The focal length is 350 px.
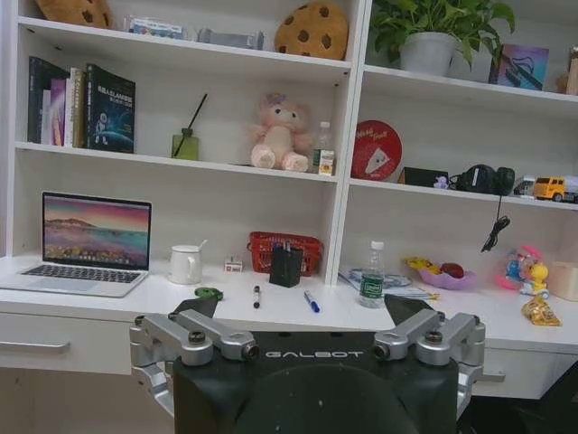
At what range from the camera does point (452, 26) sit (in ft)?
3.517

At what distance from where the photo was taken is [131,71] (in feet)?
3.970

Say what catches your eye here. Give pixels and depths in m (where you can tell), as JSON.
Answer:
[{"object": "open silver laptop", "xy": [90, 240], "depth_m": 0.980}, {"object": "small green-labelled can", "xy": [370, 287], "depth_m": 0.928}, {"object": "blue pen", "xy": [312, 301], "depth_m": 0.907}, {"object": "black pen", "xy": [256, 295], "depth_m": 0.942}, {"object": "tiny green toy car", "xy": [209, 293]}]

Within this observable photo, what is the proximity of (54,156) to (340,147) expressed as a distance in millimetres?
937

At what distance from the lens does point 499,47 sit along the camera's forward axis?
1.141 m

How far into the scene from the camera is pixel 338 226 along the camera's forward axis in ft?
3.609

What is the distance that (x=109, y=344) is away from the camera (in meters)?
0.752

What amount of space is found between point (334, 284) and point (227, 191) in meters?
0.510

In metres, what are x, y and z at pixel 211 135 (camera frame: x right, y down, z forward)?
(-0.264, -0.306, 1.266)

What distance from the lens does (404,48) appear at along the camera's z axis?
110.7cm

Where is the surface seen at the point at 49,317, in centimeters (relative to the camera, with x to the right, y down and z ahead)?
(-49.6, 20.4, 73.6)

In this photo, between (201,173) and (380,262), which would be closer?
(380,262)

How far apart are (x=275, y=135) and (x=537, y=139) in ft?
3.386

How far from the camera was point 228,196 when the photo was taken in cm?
129.3

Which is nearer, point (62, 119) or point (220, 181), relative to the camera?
point (62, 119)

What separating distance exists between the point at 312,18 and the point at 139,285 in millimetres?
969

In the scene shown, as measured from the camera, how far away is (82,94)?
1043mm

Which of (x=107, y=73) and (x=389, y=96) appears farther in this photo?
(x=389, y=96)
